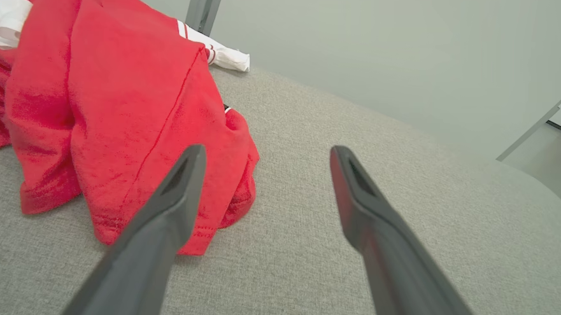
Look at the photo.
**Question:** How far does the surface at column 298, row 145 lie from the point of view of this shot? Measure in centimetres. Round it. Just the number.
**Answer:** 33

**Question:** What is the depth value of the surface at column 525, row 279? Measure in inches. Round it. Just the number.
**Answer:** 14

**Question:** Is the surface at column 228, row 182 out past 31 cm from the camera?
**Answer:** No.

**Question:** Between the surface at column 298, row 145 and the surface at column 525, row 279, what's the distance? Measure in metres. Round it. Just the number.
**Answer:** 0.28

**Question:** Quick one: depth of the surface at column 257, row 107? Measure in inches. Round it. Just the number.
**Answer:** 14

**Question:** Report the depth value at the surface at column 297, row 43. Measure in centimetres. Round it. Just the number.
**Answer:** 73

